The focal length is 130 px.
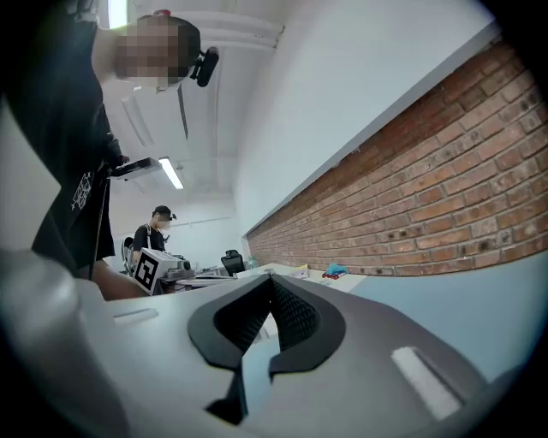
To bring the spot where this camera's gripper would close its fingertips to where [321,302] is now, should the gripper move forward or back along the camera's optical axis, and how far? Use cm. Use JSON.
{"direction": "back", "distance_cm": 3.9}

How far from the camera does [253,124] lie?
4.636 feet

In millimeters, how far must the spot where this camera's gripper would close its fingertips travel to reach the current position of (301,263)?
1167

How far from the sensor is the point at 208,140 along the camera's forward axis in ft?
6.914

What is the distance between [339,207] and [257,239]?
2.075m

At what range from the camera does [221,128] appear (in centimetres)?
186.7

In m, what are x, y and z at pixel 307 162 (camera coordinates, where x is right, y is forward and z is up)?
(0.201, 0.716, 0.334)

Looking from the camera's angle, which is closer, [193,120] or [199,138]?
[193,120]

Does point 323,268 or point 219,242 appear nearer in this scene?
point 323,268

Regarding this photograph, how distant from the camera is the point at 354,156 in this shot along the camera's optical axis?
55.7 centimetres

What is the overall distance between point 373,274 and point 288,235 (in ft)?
2.956

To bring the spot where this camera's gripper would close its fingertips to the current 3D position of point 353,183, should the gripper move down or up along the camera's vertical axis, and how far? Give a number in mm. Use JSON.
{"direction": "up", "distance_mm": 241}

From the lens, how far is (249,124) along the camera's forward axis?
5.115 feet

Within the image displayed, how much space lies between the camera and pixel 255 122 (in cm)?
135.7

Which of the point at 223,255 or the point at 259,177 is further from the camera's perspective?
the point at 223,255

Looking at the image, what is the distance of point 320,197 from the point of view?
836mm

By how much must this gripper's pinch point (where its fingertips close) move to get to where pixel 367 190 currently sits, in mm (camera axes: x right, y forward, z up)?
(452, 425, 194)

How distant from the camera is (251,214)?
2.175 m

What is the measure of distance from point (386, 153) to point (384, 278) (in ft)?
1.843

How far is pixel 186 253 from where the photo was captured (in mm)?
3245

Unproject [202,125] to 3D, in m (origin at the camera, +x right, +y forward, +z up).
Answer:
(-1.177, 1.735, 1.577)

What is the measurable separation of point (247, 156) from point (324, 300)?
2.104 m

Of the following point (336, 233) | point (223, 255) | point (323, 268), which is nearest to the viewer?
point (336, 233)

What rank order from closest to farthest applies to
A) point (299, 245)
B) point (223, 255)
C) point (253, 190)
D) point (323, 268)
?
point (323, 268), point (299, 245), point (253, 190), point (223, 255)

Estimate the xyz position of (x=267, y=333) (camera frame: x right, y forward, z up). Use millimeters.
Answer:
(-22, 398, -422)

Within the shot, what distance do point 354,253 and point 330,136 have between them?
2.046 ft

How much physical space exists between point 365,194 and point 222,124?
2300 mm
